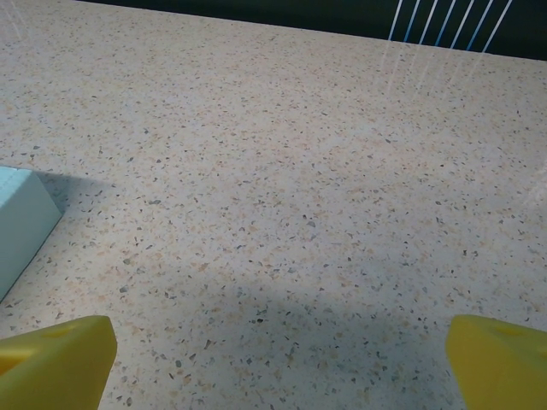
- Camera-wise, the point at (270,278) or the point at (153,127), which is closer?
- The point at (270,278).
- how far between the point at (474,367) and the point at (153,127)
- Approximately 25.4 cm.
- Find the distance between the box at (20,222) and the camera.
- Approximately 17.3 cm.
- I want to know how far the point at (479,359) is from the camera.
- Approximately 8.0 cm.
